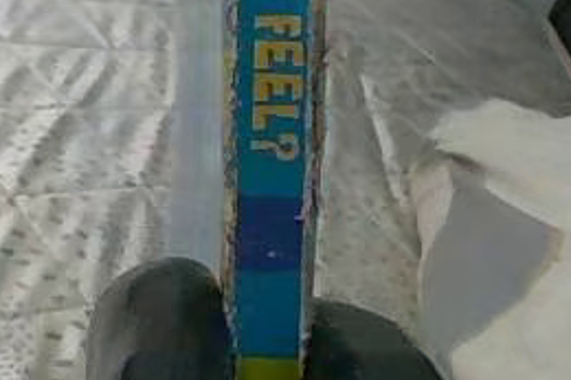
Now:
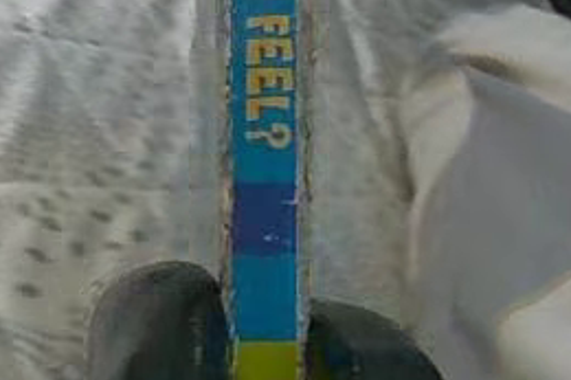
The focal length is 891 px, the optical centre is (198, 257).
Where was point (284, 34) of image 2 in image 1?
moved
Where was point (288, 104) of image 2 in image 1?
moved
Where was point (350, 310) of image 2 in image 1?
on the gripper
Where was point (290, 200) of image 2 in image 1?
moved
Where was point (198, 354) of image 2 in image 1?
on the gripper
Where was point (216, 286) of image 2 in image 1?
on the gripper
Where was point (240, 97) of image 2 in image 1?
on the gripper
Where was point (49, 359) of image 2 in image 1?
out of view
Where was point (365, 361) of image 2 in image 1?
on the gripper
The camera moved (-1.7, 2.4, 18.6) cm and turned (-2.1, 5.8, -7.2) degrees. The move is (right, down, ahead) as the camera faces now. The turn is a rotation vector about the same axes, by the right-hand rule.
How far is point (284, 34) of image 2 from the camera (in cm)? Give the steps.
Match in image 1: it moved, so can't triangulate
Depth by eye ≈ 7.5 cm
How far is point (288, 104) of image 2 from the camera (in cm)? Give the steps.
Match in image 1: it moved, so can't triangulate
Depth by eye ≈ 7.5 cm
